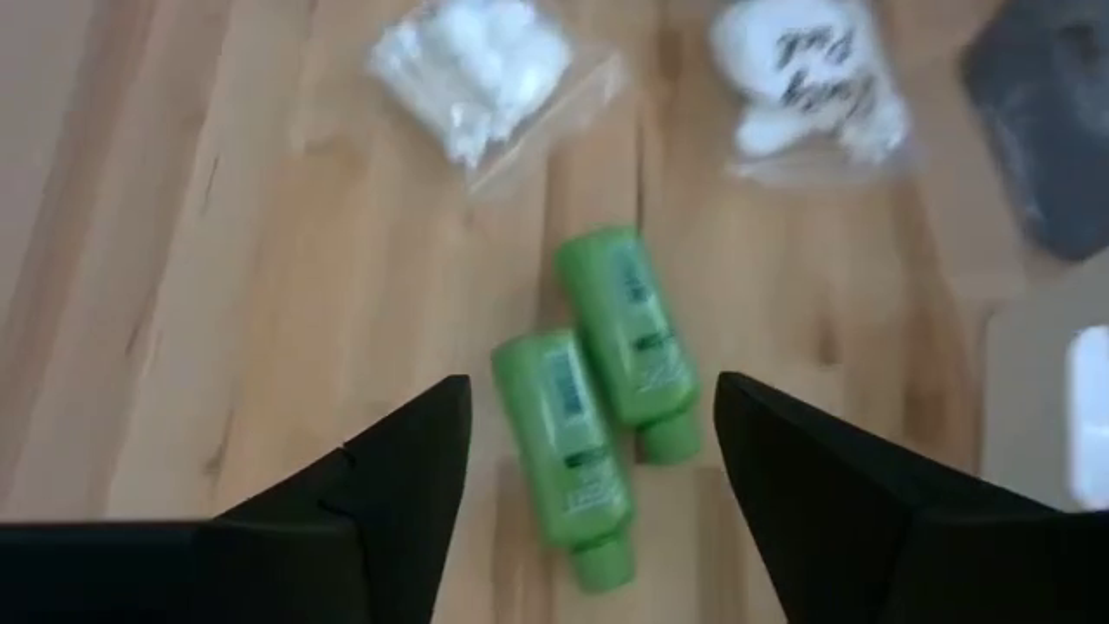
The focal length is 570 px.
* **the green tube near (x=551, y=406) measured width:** 1.4 in
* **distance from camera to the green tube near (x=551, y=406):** 8.6 in
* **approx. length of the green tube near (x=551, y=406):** 3.9 in
